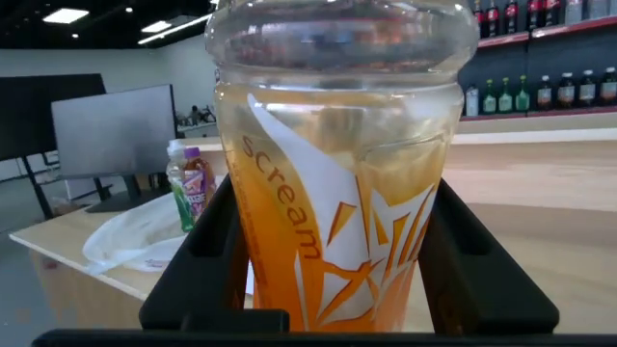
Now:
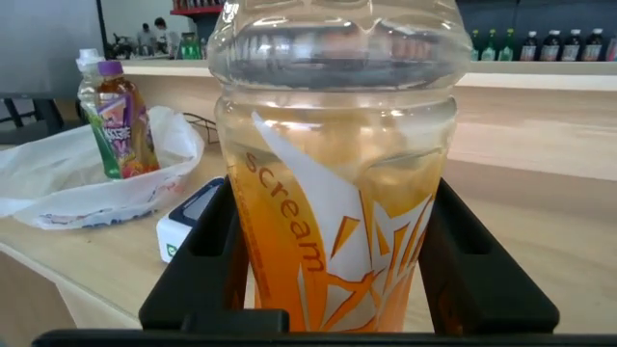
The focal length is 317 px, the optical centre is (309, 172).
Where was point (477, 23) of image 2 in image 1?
[490, 72]
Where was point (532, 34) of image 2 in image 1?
[545, 78]
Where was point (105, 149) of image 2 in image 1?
[183, 211]
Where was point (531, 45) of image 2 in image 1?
[546, 88]
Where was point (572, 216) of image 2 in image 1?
[556, 240]
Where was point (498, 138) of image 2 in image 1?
[494, 180]
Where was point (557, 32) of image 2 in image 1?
[570, 74]
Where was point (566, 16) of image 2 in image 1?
[576, 59]
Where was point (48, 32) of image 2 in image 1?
[136, 125]
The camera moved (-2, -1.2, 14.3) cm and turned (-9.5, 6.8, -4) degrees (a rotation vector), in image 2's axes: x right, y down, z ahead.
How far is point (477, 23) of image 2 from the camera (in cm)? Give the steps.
Same point in image 1: (490, 72)
Lens distortion: small
With the camera's turn undone = (490, 72) rotated by (9.5, -6.8, 4) degrees = (461, 31)
Shift in x = 461 - 477 = -16 px
Pixels from centre = 461 - 309 = 152 px
Depth = (focal length · move right - pixels from centre · move ahead) / shift = (317 · (-2) - 152 · 14.3) / (-16) = (-634 - 2173.6) / (-16) = -2807.6 / (-16) = 175.5 cm
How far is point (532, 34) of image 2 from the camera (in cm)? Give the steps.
Same point in image 1: (545, 78)
Lens distortion: small
With the camera's turn undone = (545, 78) rotated by (9.5, -6.8, 4) degrees = (510, 43)
Shift in x = 510 - 532 = -22 px
Pixels from centre = 510 - 309 = 201 px
Depth = (focal length · move right - pixels from centre · move ahead) / shift = (317 · (-2) - 201 · 14.3) / (-22) = (-634 - 2874.3) / (-22) = -3508.3 / (-22) = 159.5 cm
